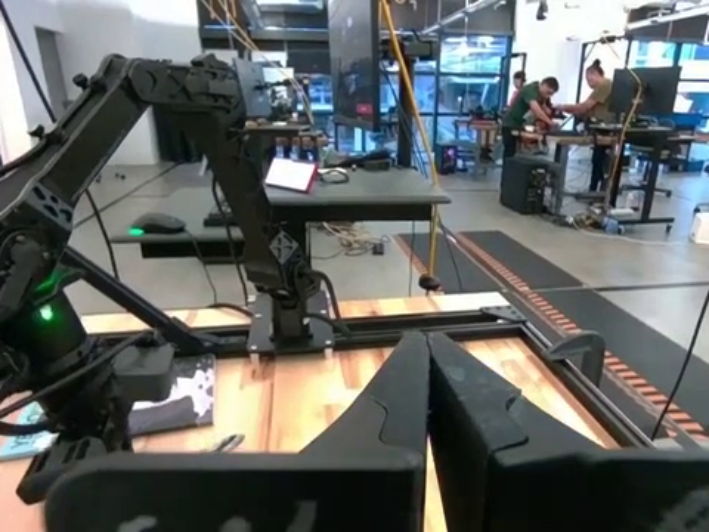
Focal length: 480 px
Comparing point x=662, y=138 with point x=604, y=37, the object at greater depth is point x=604, y=37.
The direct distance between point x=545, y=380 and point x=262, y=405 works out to 0.38 meters.
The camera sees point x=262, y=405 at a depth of 0.60 meters.
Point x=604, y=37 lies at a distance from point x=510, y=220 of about 2.10 meters.
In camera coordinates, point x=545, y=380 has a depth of 0.64 meters.
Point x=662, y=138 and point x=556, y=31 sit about 1.68 meters from each other.
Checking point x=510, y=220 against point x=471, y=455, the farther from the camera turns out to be point x=510, y=220.
